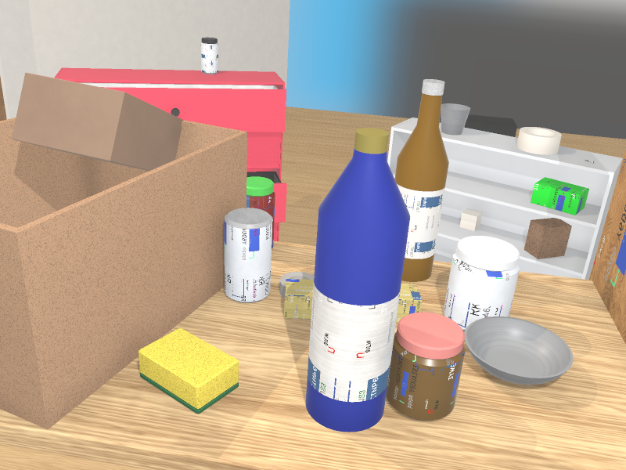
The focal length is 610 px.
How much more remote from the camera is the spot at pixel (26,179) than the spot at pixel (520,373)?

0.145 metres behind.

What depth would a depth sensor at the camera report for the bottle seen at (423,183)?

I'd estimate 0.887 metres.

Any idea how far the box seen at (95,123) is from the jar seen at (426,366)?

They're about 0.477 metres apart.

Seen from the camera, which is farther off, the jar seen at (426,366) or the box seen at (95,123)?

The box sits farther back.

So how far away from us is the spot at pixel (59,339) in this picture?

0.610 metres, roughly.

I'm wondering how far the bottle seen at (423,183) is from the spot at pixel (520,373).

~0.294 metres

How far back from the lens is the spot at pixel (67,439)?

Approximately 0.621 metres.

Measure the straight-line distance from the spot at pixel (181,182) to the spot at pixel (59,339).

About 0.234 metres.

